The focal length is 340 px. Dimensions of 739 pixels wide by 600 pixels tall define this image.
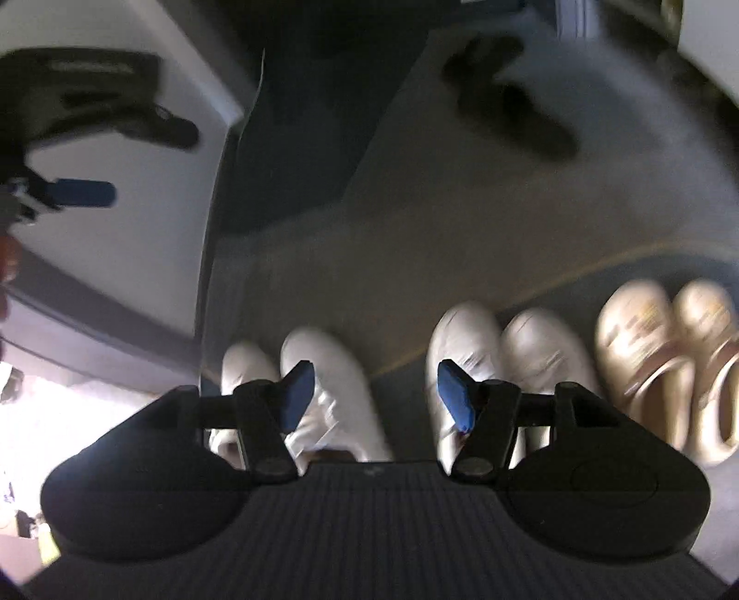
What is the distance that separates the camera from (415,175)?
63.1 centimetres

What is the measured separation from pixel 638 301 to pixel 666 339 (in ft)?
0.21

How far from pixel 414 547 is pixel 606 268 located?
0.54m

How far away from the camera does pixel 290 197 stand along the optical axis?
2.373ft

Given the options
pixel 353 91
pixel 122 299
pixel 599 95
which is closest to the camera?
pixel 122 299

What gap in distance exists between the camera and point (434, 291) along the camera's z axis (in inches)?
20.72

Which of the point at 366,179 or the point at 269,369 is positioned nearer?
the point at 269,369

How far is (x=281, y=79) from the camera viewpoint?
0.91 metres

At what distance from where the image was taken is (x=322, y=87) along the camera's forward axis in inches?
34.89

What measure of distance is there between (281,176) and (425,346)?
21.05 inches

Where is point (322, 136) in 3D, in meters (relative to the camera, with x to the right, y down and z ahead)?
(-0.128, -0.377, 0.778)

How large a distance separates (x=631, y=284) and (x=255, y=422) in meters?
0.54

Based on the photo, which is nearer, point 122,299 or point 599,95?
point 122,299

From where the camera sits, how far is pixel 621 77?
56.7 centimetres

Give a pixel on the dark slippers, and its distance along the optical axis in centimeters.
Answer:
(508, 106), 62.8 centimeters

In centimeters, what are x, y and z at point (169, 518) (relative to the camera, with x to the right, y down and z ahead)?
(-3.3, 3.6, 3.9)

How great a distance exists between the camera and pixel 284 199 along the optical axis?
729mm

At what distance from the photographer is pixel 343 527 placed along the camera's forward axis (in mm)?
43
